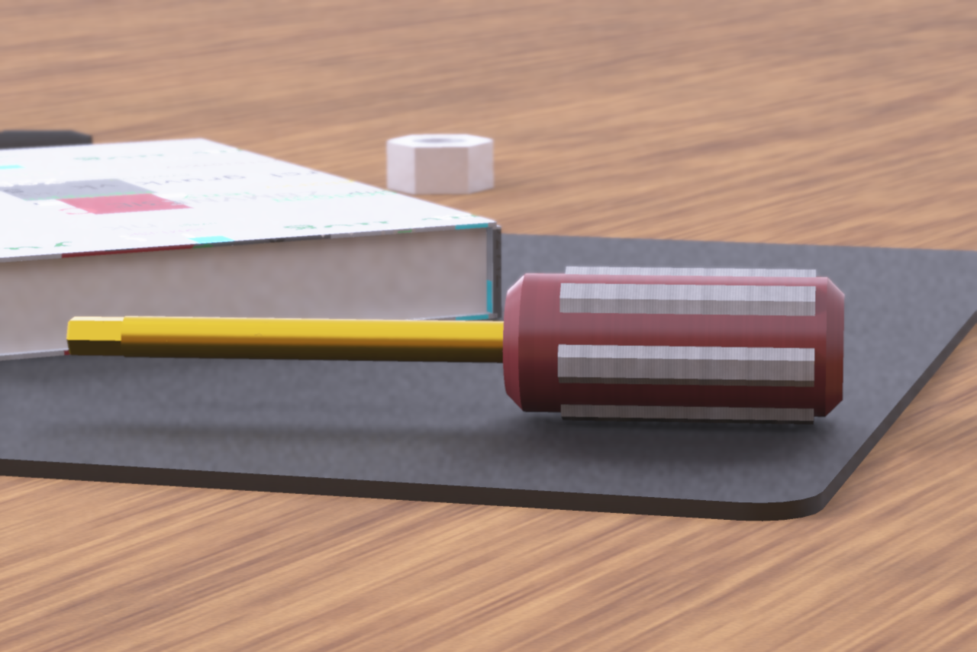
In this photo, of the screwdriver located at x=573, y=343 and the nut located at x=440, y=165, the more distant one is the nut.
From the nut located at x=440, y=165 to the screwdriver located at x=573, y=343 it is 338 millimeters.
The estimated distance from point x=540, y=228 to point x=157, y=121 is 286 millimeters.
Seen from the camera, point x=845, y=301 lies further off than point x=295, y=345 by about 122 millimeters.
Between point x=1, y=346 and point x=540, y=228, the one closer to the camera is point x=1, y=346.
